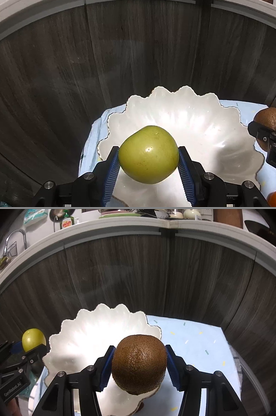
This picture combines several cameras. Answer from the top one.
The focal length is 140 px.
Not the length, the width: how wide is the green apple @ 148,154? 4.4 cm
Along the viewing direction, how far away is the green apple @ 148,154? 8.9 cm
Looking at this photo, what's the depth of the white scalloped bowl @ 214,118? 28.7 cm
